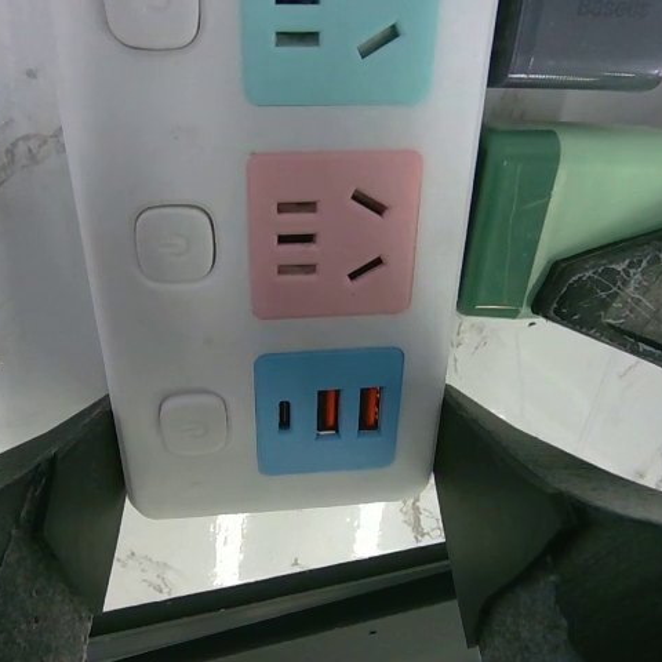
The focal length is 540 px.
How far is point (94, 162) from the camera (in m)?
0.09
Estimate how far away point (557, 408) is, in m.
0.22
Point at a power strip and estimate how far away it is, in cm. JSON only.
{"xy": [211, 207], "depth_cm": 9.9}
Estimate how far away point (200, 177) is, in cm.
9.6
